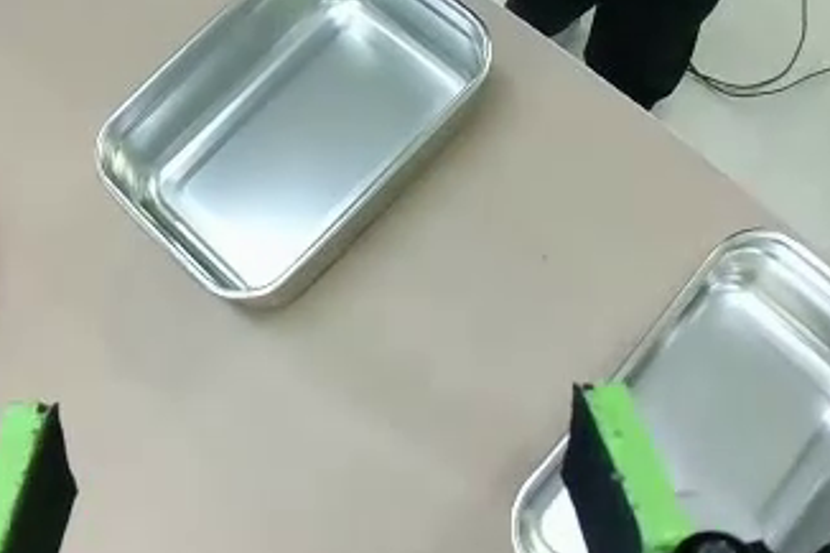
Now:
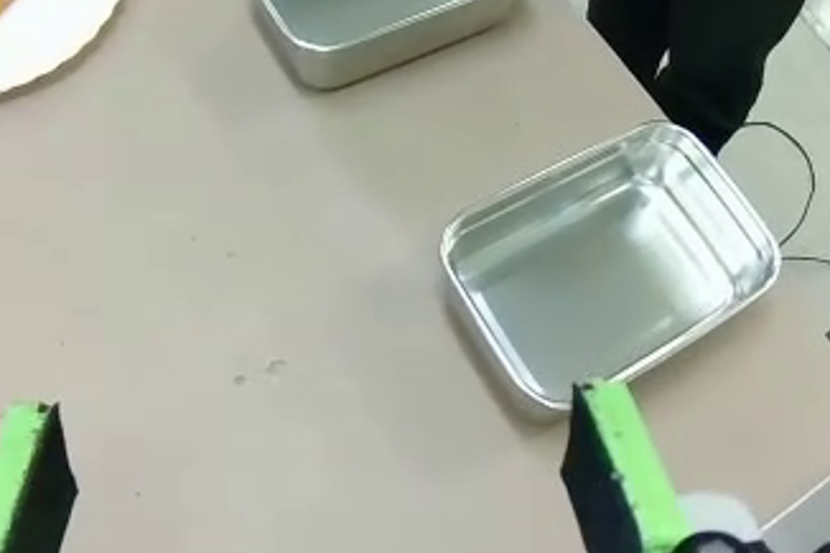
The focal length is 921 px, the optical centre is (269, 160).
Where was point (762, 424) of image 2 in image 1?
out of view
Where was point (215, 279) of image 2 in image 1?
out of view
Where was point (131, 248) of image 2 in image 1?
out of view
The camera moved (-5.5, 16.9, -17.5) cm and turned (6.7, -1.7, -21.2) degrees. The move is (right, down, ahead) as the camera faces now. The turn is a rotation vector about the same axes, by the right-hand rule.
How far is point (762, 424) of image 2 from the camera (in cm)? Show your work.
In image 1: out of view, so can't triangulate
Depth by eye ≈ 47.4 cm
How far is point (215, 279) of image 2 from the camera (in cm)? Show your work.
In image 1: out of view, so can't triangulate
Depth by eye ≈ 54.8 cm
